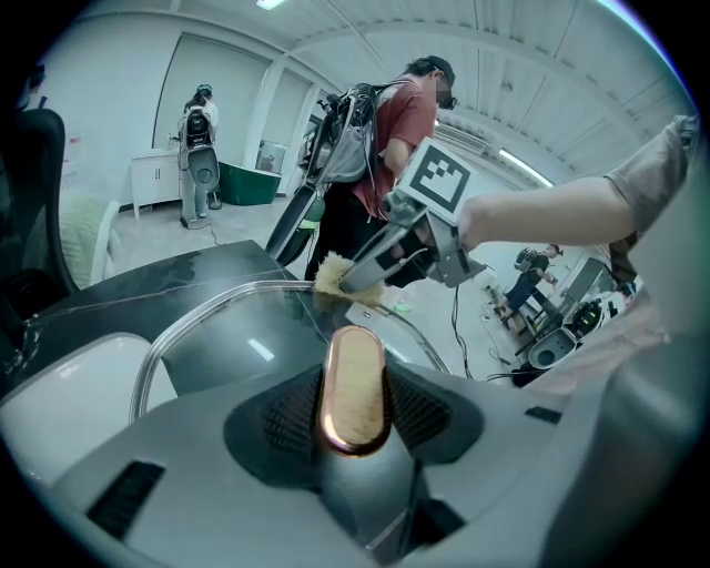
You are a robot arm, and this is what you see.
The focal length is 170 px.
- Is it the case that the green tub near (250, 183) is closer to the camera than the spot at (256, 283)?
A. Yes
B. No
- B.
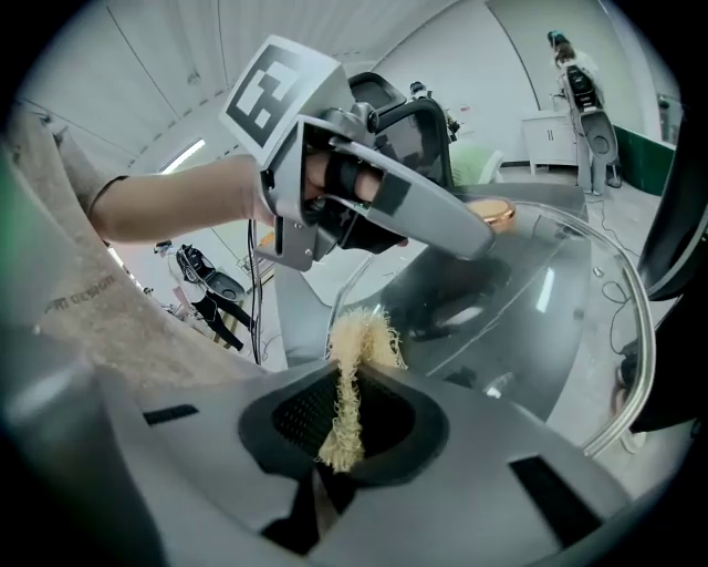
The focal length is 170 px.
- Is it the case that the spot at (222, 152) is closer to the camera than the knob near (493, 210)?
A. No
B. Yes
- A.
